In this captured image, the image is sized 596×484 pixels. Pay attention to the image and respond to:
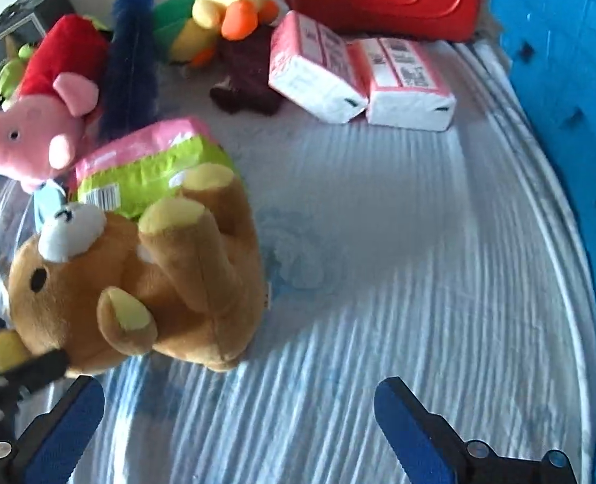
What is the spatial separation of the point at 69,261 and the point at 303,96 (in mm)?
240

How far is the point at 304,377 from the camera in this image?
8.03 inches

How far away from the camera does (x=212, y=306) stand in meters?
0.15

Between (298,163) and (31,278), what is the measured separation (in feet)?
0.76

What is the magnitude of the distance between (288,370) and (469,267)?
16.2 cm

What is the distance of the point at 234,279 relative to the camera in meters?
0.16

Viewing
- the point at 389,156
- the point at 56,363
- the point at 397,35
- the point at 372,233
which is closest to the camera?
the point at 56,363

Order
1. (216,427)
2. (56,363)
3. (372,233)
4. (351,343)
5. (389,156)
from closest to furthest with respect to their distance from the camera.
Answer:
(56,363)
(216,427)
(351,343)
(372,233)
(389,156)

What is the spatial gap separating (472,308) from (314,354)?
127 mm

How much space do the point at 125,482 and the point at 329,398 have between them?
0.16 metres

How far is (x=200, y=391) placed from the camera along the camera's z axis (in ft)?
0.65

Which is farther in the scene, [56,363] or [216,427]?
[216,427]

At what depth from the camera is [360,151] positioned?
301mm

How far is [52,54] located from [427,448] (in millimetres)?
398

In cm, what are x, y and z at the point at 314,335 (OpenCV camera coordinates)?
(1.2, 6.3, 21.8)

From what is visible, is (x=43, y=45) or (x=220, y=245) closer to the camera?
(x=220, y=245)

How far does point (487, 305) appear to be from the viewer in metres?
0.22

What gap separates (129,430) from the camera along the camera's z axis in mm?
182

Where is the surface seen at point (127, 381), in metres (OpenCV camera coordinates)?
(-0.121, 0.100, 0.200)

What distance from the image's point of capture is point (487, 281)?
0.23 meters

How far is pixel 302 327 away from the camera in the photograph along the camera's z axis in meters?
0.22

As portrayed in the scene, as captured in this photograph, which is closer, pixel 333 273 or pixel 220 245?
pixel 220 245

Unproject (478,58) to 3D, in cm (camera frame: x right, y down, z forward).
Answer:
(28.2, -28.0, 38.8)
